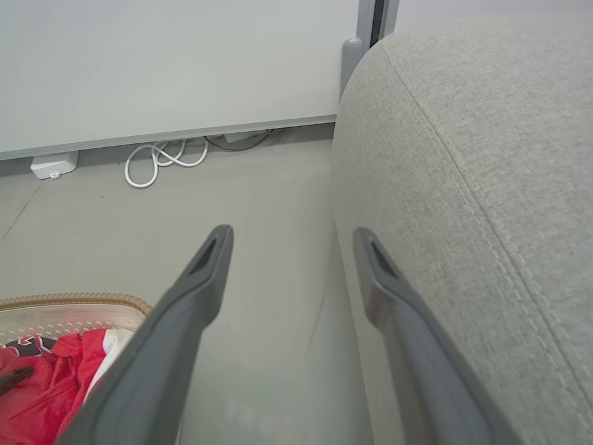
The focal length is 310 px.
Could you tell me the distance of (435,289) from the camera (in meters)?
0.161

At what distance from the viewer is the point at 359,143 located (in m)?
0.286

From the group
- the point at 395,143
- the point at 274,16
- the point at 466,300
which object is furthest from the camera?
the point at 274,16

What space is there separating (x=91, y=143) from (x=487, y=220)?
2.573 ft

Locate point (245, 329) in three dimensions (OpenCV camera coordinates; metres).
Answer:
(-0.078, 0.162, 0.459)

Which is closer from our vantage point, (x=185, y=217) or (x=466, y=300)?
(x=466, y=300)

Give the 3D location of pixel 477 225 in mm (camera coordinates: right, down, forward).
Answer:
(91, 1, 151)

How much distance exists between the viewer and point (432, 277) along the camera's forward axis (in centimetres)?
16.5

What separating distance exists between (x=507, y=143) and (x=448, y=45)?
5.46 inches

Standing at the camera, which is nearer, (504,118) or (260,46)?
(504,118)

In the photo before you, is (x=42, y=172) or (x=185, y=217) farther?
(x=42, y=172)

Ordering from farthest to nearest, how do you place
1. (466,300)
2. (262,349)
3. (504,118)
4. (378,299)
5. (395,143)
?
1. (262,349)
2. (395,143)
3. (504,118)
4. (466,300)
5. (378,299)

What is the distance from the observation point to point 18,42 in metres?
0.497

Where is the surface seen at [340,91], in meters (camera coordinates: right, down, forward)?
(0.093, -0.282, 0.645)

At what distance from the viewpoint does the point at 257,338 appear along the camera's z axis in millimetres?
450

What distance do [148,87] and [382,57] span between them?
49.2 cm

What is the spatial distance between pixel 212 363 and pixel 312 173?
1.398 ft

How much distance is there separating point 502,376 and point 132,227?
0.632 metres

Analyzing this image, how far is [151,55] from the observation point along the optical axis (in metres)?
0.545

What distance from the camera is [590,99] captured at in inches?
6.68

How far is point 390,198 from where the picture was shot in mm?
217

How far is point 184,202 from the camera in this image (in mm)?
637

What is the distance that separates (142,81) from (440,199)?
2.037 feet
